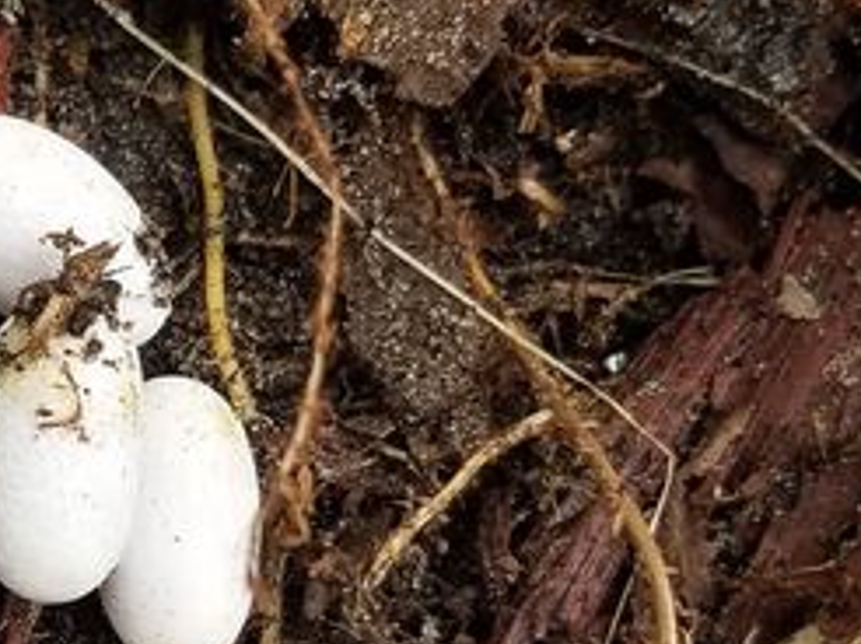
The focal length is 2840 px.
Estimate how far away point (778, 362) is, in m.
0.21
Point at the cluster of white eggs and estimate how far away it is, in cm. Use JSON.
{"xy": [82, 498], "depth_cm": 18.7}
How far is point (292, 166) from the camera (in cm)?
20.6
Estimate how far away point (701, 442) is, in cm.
20.8
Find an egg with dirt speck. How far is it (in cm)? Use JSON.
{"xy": [54, 449], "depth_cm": 18.7}
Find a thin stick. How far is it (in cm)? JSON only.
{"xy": [316, 173], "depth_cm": 20.2}
